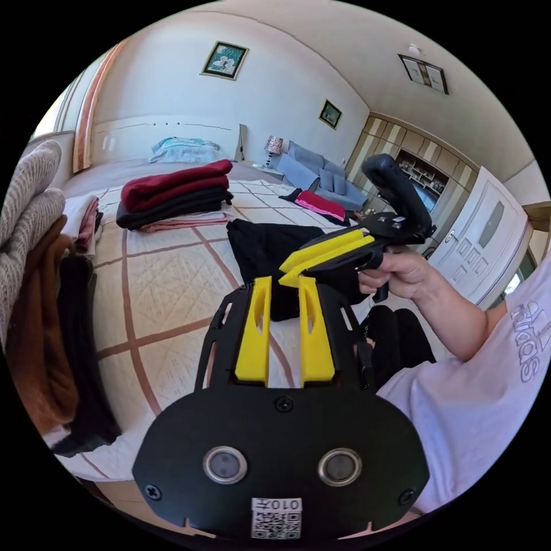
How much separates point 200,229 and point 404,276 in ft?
1.520

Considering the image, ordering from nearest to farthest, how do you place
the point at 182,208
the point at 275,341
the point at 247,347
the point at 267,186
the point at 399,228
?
the point at 247,347 → the point at 399,228 → the point at 275,341 → the point at 182,208 → the point at 267,186

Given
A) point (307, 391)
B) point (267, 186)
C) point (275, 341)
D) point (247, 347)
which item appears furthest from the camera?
point (267, 186)

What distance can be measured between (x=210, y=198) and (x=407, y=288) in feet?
1.572

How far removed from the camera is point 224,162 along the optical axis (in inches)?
14.06

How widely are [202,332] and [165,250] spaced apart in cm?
21.9

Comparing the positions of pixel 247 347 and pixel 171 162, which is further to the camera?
pixel 171 162

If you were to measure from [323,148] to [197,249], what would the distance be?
3711 mm

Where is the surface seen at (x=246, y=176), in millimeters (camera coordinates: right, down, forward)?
(-254, -854, 1133)

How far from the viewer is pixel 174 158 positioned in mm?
1131

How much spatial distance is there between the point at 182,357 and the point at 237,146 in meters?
2.601

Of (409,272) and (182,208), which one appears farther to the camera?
(182,208)

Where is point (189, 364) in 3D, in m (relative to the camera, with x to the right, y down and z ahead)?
(-0.117, 0.110, 0.177)

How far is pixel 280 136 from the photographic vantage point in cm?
203.4

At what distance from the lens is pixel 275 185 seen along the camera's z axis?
1.106 meters

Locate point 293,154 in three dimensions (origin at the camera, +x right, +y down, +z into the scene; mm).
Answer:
(260, -2081, 2136)

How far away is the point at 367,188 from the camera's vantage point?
3.252 meters

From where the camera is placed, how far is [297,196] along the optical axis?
2.984ft

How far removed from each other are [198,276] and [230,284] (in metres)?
0.064

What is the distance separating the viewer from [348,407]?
43 millimetres

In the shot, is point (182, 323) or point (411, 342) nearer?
point (182, 323)

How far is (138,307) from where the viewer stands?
0.196 metres

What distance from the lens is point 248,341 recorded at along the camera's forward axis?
0.250 feet
